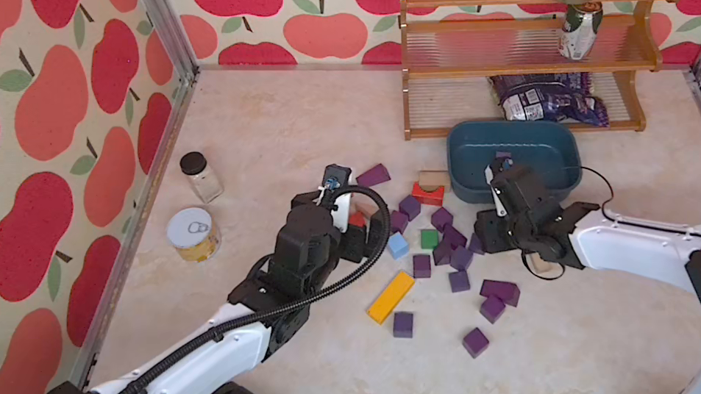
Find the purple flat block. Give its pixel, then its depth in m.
(510, 294), 0.881 m
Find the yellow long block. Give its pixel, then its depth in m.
(396, 288), 0.901 m
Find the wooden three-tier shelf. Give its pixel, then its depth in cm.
(564, 38), 100.1 cm
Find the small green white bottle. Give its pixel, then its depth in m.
(580, 26), 0.963 m
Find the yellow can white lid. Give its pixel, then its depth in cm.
(191, 230), 91.3 cm
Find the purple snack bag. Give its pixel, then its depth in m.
(521, 96), 1.089 m
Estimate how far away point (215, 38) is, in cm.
121.6
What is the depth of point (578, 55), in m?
1.013
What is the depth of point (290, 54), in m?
1.246
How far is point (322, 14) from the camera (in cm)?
116.7
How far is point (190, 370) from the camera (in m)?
0.507
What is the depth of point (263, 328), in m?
0.585
